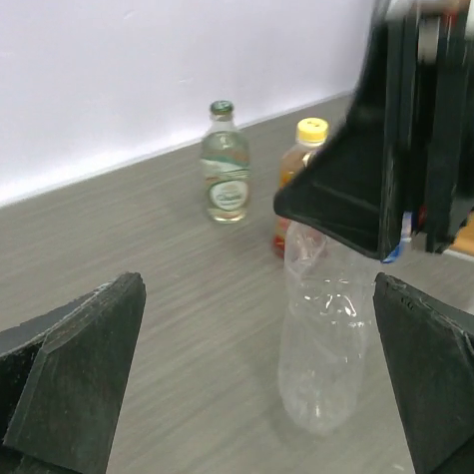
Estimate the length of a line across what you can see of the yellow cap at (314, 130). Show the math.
Real size: about 3.1 cm
Endpoints: (297, 130), (327, 130)
Size in the image = 327 - 297 = 30 px
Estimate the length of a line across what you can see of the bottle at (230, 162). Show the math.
Real size: about 5.9 cm
Endpoints: (202, 162), (248, 162)
Size in the image = 248 - 202 = 46 px
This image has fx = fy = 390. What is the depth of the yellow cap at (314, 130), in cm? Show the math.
Distance from the camera = focal length * real size / size in the image = 390 * 3.1 / 30 = 40.3 cm
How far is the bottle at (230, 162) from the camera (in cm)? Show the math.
Distance from the camera = focal length * real size / size in the image = 390 * 5.9 / 46 = 50.0 cm
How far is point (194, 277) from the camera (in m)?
0.489
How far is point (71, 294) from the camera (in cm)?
46.7
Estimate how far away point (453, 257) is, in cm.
52.0
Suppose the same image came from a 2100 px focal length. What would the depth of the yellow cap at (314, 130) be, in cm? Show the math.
Distance from the camera = focal length * real size / size in the image = 2100 * 3.1 / 30 = 217.0 cm
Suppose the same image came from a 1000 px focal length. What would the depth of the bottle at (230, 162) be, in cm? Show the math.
Distance from the camera = focal length * real size / size in the image = 1000 * 5.9 / 46 = 128.3 cm
